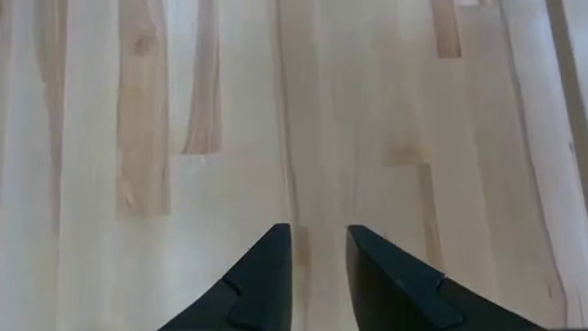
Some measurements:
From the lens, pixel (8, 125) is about 0.338 meters away.
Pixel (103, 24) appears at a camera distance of 0.363 meters.
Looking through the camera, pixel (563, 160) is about 0.372 meters away.
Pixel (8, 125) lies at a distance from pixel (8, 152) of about 0.023 meters.
